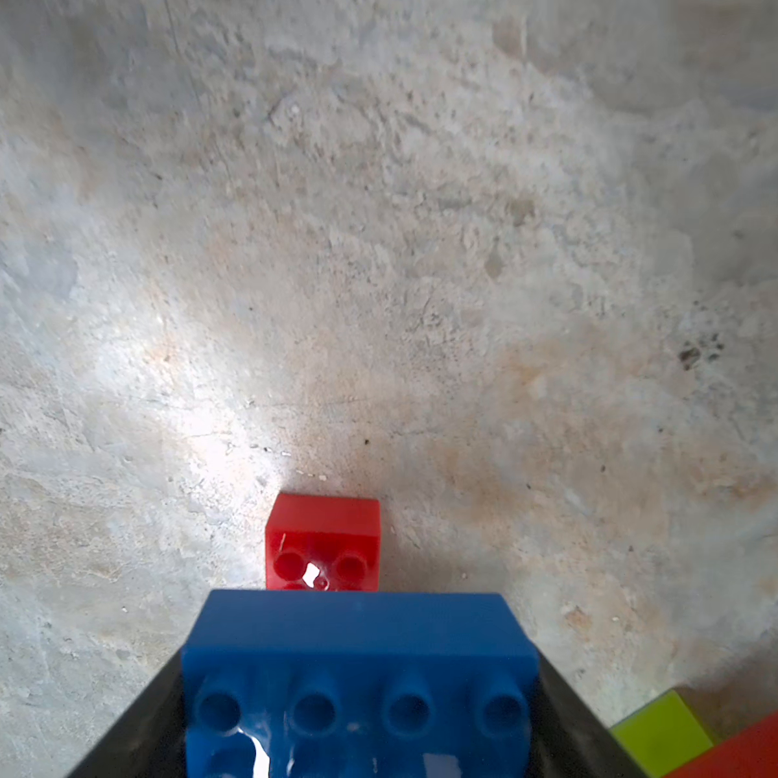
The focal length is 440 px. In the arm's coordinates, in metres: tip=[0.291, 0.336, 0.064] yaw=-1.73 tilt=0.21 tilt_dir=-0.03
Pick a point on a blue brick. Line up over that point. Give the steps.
Blue brick: at (364, 684)
Going straight down, the gripper lands at: (354, 588)
Offset right in the picture ≈ 0.003 m
Offset up in the picture ≈ 0.016 m, after correcting for the viewing angle (in raw pixels, the point is below the landing spot)
Picture right, in the arm's axes = (cos(yaw), sin(yaw)) = (cos(-1.73), sin(-1.73)) = (-0.159, -0.987)
Picture up, in the arm's axes = (-sin(yaw), cos(yaw)) = (0.987, -0.159)
Move = offset right · picture right + offset up · picture up = 0.003 · (-0.159, -0.987) + 0.016 · (0.987, -0.159) = (0.015, -0.006) m
Target = tip + move = (0.291, 0.336) + (0.015, -0.006) = (0.306, 0.330) m
Distance to move = √(0.015² + (-0.006)²) = 0.016 m
Lined up already (within 0.02 m)? 0.016 < 0.02, so yes
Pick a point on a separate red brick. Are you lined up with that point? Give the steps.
Separate red brick: at (321, 530)
Going straight down, the gripper lands at: (354, 588)
Offset right in the picture ≈ -0.009 m
Offset up in the picture ≈ 0.014 m
Picture right, in the arm's axes = (cos(yaw), sin(yaw)) = (cos(-1.73), sin(-1.73)) = (-0.159, -0.987)
Picture up, in the arm's axes = (-sin(yaw), cos(yaw)) = (0.987, -0.159)
Move = offset right · picture right + offset up · picture up = -0.009 · (-0.159, -0.987) + 0.014 · (0.987, -0.159) = (0.015, 0.007) m
Target = tip + move = (0.291, 0.336) + (0.015, 0.007) = (0.306, 0.343) m
Distance to move = √(0.015² + 0.007²) = 0.017 m
Lined up (within 0.02 m)? 0.017 < 0.02, so yes
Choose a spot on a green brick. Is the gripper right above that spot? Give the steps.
Green brick: at (662, 736)
Going straight down, the gripper lands at: (354, 588)
Offset right in the picture ≈ 0.103 m
Offset up in the picture ≈ -0.059 m
Picture right, in the arm's axes = (cos(yaw), sin(yaw)) = (cos(-1.73), sin(-1.73)) = (-0.159, -0.987)
Picture up, in the arm's axes = (-sin(yaw), cos(yaw)) = (0.987, -0.159)
Move = offset right · picture right + offset up · picture up = 0.103 · (-0.159, -0.987) + (-0.059) · (0.987, -0.159) = (-0.075, -0.092) m
Target = tip + move = (0.291, 0.336) + (-0.075, -0.092) = (0.216, 0.244) m
Distance to move = √((-0.075)² + (-0.092)²) = 0.119 m
Lined up (within 0.02 m)? 0.119 ≥ 0.02, so no
